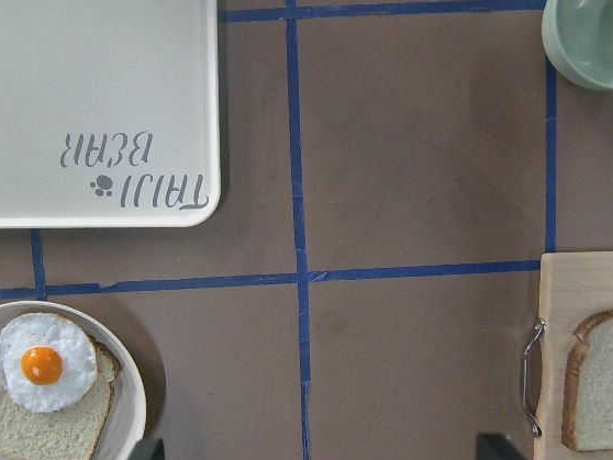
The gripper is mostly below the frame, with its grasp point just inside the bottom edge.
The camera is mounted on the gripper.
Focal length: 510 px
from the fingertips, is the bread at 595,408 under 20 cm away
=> No
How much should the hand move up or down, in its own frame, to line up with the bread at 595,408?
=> Down by 10.7 cm
